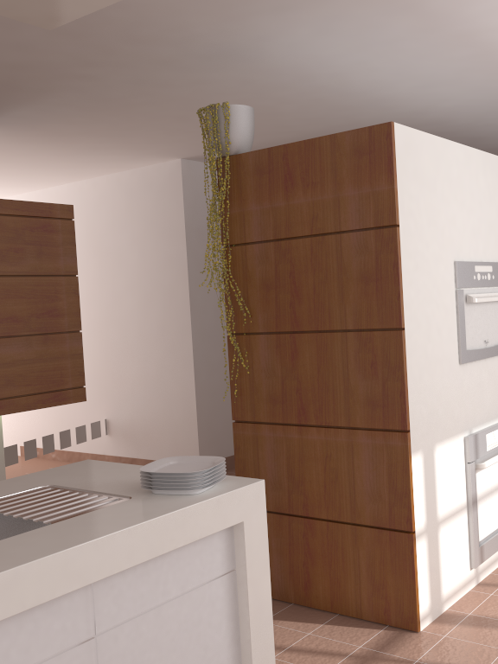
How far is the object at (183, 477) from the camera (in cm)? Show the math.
Endpoints: (141, 481), (226, 473)
Actual size ~ 25.2 cm
Apparent size = sqrt((226 - 141)**2 + (481 - 473)**2) = 85 px
Focal length ~ 770 px
Depth = focal length * actual size / apparent size = 770 * 25.2 / 85 = 228.3 cm
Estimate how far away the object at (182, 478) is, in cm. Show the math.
Endpoints: (141, 483), (225, 474)
Actual size ~ 25.1 cm
Apparent size = sqrt((225 - 141)**2 + (483 - 474)**2) = 84 px
Depth = focal length * actual size / apparent size = 770 * 25.1 / 84 = 230.1 cm
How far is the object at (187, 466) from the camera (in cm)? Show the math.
Endpoints: (141, 467), (224, 463)
Actual size ~ 24.5 cm
Apparent size = sqrt((224 - 141)**2 + (467 - 463)**2) = 83 px
Depth = focal length * actual size / apparent size = 770 * 24.5 / 83 = 227.3 cm
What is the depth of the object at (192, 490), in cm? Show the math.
Endpoints: (149, 489), (223, 478)
Actual size ~ 22.0 cm
Apparent size = sqrt((223 - 149)**2 + (489 - 478)**2) = 75 px
Depth = focal length * actual size / apparent size = 770 * 22.0 / 75 = 225.9 cm
